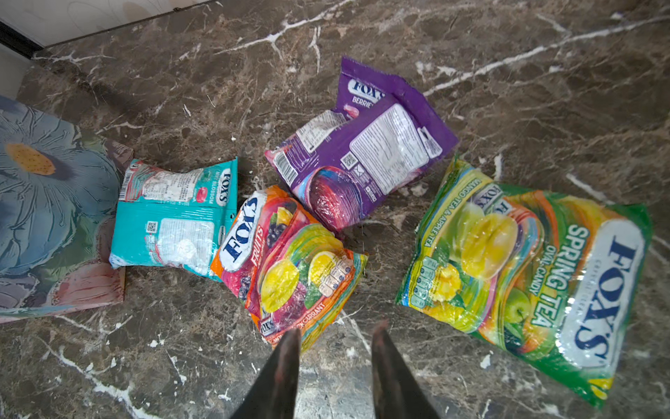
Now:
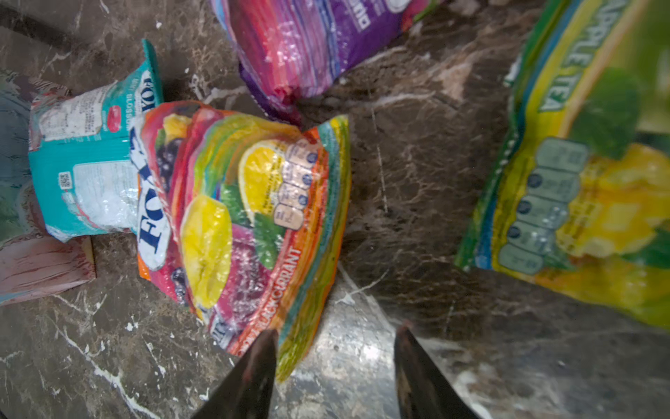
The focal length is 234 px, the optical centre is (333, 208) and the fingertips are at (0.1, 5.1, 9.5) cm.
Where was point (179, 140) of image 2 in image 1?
[284, 225]
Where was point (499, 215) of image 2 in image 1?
[411, 282]
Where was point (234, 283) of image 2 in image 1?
[287, 307]
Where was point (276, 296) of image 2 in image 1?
[304, 322]
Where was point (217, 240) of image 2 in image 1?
[288, 284]
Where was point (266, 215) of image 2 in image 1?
[315, 284]
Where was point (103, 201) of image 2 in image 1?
[178, 245]
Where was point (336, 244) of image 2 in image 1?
[341, 304]
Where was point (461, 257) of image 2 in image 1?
[396, 300]
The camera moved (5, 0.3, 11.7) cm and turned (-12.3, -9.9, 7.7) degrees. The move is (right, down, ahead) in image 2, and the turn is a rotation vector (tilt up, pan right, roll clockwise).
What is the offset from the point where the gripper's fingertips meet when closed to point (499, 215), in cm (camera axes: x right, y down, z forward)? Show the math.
In image 1: (411, 282)
Lens distortion: small
With the camera's turn undone = (411, 282) rotated by (12.3, 9.9, -7.7) degrees = (461, 219)
Disparity in x = 461 - 499 = -38 px
Pixels from centre = 461 - 333 = 128 px
Depth = (focal length × move right - pixels from centre × move ahead) / disparity = (234 × 5 - 128 × 11.7) / (-38) = (1170 - 1497.6) / (-38) = -327.6 / (-38) = 8.6 cm
Right of the camera = (x - centre x) × depth / focal length = (499 - 333) × 8.6 / 234 = 6.1 cm
Down from the camera = (y - centre y) × depth / focal length = (215 - 208) × 8.6 / 234 = 0.3 cm
From the fingertips = (right, down, depth) - fingertips = (6.1, 0.3, 8.6) - (0.1, 5.1, 9.5) = (6.0, -4.8, -0.9) cm
Between the fingers? no
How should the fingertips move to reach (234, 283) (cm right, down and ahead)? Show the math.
In image 1: (287, 307)
Lens distortion: small
With the camera's turn undone = (287, 307) rotated by (12.3, 9.9, -7.7) degrees = (339, 253)
Disparity in x = 339 - 234 = 105 px
Pixels from centre = 339 - 333 = 6 px
Depth = (focal length × move right - pixels from centre × move ahead) / disparity = (234 × 5 - 6 × 11.7) / 105 = (1170 - 70.2) / 105 = 1099.8 / 105 = 10.5 cm
Right of the camera ≈ -4.4 cm
Down from the camera ≈ 3.2 cm
From the fingertips = (right, down, depth) - fingertips = (-4.4, 3.2, 10.5) - (0.1, 5.1, 9.5) = (-4.5, -1.9, 1.0) cm
Between the fingers? no
